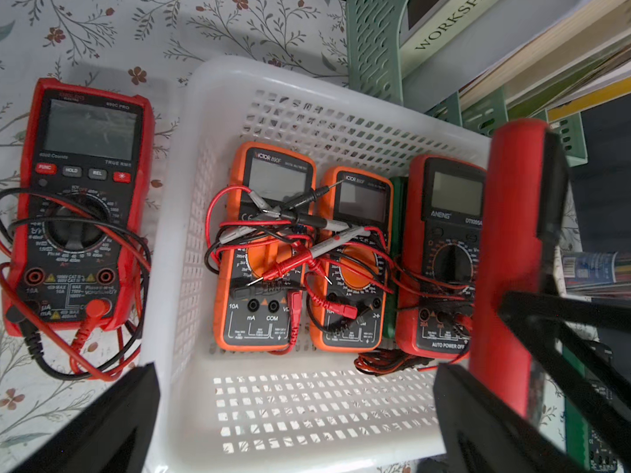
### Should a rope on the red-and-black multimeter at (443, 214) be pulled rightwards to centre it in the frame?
no

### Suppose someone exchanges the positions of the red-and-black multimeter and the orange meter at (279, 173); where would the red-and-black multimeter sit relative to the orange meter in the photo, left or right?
left

